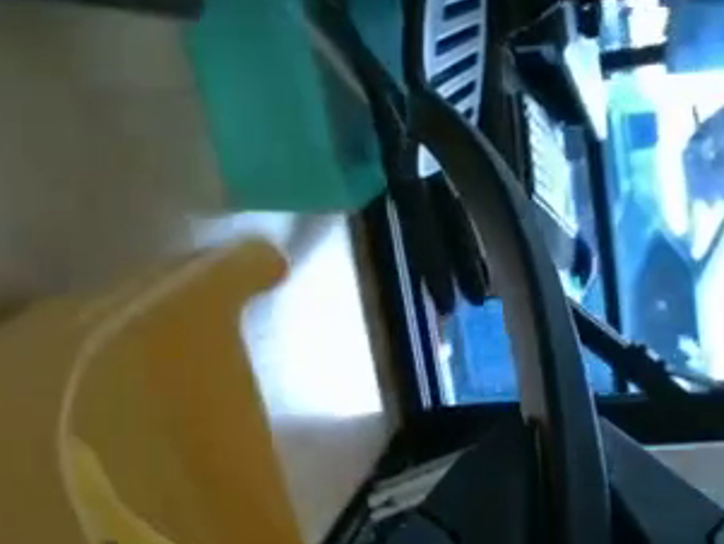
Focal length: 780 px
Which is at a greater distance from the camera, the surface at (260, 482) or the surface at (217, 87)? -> surface at (217, 87)
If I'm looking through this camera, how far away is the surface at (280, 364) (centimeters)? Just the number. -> 47.7
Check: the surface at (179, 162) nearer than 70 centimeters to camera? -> Yes
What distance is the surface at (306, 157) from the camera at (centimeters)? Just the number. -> 41.7
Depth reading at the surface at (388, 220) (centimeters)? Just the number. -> 63.6
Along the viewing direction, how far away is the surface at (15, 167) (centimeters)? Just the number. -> 30.8
